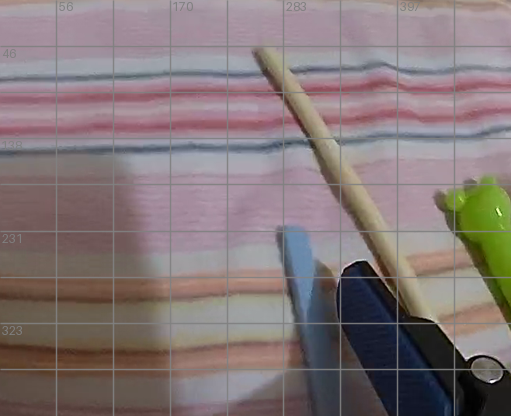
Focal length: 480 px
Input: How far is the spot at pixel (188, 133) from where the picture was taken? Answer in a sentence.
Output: From the viewpoint of this photo, the spot at pixel (188, 133) is 14.4 centimeters away.
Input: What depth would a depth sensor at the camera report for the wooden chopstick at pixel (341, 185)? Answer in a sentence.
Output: The estimated depth of the wooden chopstick at pixel (341, 185) from the camera is 14.3 centimeters.
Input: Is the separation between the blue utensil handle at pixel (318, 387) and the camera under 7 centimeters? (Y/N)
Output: N
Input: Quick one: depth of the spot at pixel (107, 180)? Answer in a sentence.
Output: The distance between the lens and the spot at pixel (107, 180) is 13.1 centimeters.
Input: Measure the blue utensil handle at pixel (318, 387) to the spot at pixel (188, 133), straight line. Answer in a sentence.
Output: As the crow flies, the blue utensil handle at pixel (318, 387) to the spot at pixel (188, 133) is 8.3 centimeters.
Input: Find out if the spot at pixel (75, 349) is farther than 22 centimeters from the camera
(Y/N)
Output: N
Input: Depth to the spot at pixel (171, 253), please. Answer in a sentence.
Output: The estimated depth of the spot at pixel (171, 253) from the camera is 12.4 centimeters.
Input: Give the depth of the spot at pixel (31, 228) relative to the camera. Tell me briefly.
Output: The depth of the spot at pixel (31, 228) is 11.9 centimeters.
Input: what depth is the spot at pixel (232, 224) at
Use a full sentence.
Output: The distance from the camera to the spot at pixel (232, 224) comes out to 13.1 centimeters.
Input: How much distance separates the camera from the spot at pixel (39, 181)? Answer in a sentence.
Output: From the look of it, the spot at pixel (39, 181) is 12.6 centimeters from the camera.
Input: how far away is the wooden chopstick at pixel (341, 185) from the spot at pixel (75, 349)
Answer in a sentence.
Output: The direct distance between the spot at pixel (75, 349) and the wooden chopstick at pixel (341, 185) works out to 8.7 centimeters.
